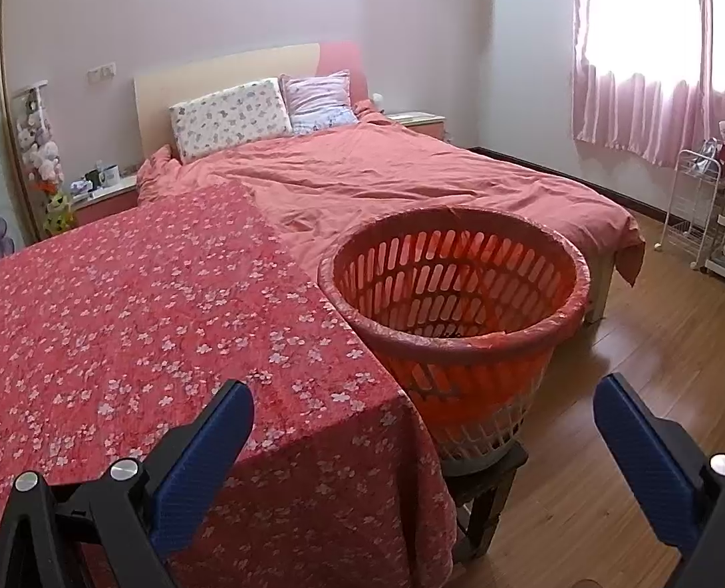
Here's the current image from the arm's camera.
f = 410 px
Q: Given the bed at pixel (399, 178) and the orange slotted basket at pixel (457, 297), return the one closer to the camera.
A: The orange slotted basket
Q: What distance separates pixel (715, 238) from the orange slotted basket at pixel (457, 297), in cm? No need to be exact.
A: 179 centimeters
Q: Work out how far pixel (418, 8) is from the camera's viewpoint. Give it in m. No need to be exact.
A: 2.39 meters
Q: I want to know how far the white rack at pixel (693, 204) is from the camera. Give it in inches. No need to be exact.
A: 66 inches
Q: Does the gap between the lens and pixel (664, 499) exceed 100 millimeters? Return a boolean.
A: False
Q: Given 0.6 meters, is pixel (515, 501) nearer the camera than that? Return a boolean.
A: False
